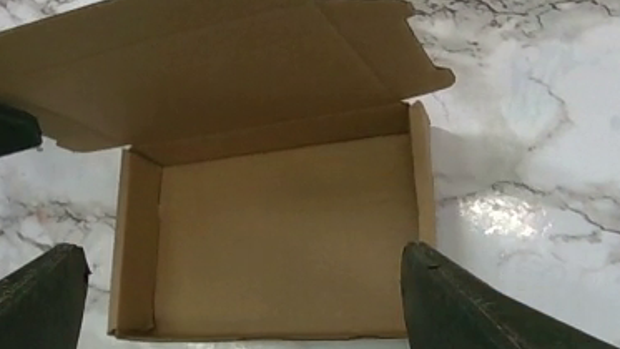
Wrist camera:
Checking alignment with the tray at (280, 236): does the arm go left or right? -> Right.
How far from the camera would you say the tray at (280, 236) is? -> 0.271 m.
